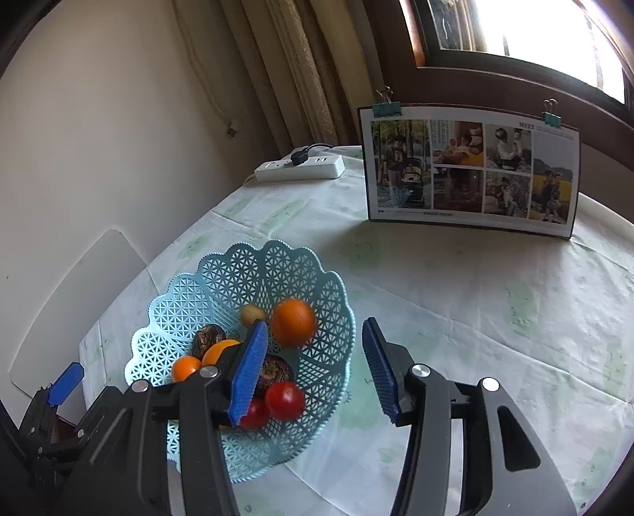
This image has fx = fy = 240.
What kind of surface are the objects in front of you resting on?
They are on a table covered with a pale cloth that has faint green patterns.
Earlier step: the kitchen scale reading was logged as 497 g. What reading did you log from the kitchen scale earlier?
The kitchen scale reading was 497 g.
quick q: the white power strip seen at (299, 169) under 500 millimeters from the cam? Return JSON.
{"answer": true}
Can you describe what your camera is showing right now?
A light blue openwork basket holding orange, red and brown round items sits near a photo display and a white power strip, with black and blue grippers in the foreground.
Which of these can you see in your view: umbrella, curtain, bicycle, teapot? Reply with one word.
Curtain
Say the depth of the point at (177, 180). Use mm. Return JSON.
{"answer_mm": 627}
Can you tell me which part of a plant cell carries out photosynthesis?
The chloroplast
